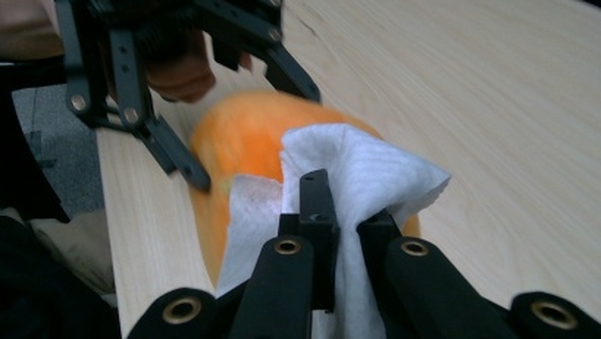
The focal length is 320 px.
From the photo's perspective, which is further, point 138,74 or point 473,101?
point 473,101

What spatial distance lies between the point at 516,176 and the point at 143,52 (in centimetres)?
27.4

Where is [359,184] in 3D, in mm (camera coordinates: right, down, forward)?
(16, 4, 89)

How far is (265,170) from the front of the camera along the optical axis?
120mm

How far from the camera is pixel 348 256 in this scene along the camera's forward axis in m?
0.08

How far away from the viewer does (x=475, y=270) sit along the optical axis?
205 millimetres

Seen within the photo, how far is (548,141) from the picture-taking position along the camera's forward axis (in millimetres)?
270

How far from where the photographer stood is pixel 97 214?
335 mm

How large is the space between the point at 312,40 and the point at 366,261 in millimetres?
356

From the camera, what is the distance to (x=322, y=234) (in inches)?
2.93

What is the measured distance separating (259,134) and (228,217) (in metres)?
0.04

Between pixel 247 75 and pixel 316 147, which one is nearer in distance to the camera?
pixel 316 147

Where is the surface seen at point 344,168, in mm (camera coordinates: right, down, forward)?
(13, 0, 98)

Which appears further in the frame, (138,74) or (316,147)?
(138,74)

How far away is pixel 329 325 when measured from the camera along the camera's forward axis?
0.08 meters

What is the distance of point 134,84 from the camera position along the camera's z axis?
146 millimetres

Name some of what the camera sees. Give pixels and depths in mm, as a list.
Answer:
- white wipe (356, 194): 86 mm

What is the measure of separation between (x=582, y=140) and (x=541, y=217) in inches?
3.93
